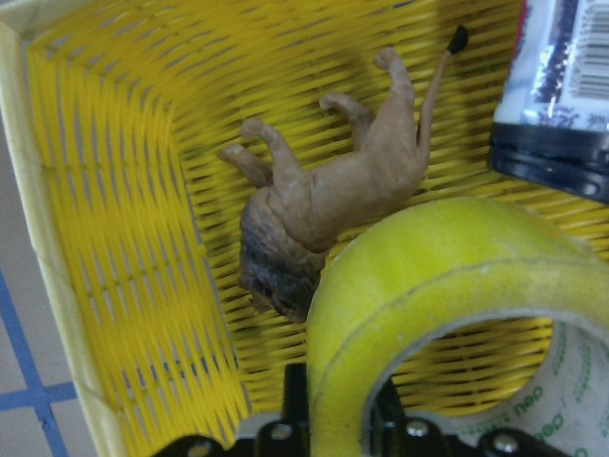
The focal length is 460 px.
Q: Quick one: depth of the surface at <74, 315> in m?
A: 0.168 metres
Q: Quick one: depth of the surface at <111, 400> in m?
A: 0.173 metres
Q: Quick one: depth of the surface at <575, 185> in m?
A: 0.144 metres
Q: Quick one: depth of the surface at <600, 394> in m?
A: 0.146 metres
Q: Quick one: depth of the surface at <270, 418> in m?
A: 0.124 metres
Q: Quick one: depth of the surface at <596, 305> in m?
A: 0.115 metres
Q: The surface at <111, 400> is how far from the surface at <600, 394> in m?
A: 0.168 metres
